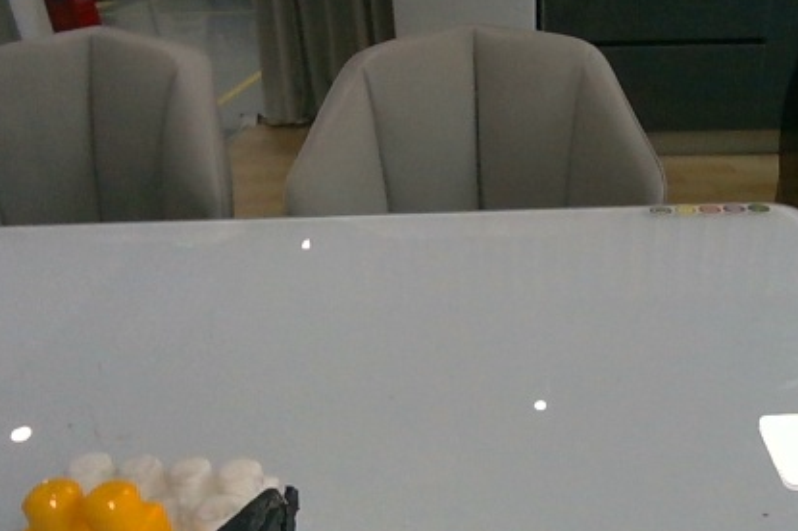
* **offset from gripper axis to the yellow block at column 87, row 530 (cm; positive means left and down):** +22.2, +21.3
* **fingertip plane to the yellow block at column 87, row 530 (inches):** 8.0
